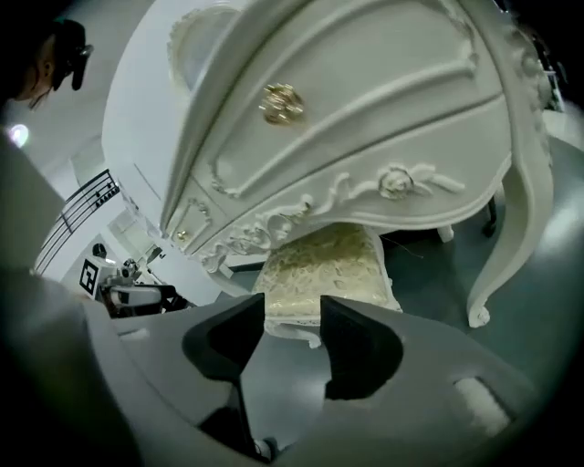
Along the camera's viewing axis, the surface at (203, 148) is 14.9cm out.
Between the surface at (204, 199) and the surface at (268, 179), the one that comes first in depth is the surface at (268, 179).
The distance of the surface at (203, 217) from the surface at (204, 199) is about 5.5cm.
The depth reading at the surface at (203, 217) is 26.7cm.
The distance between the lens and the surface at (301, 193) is 14.6cm.
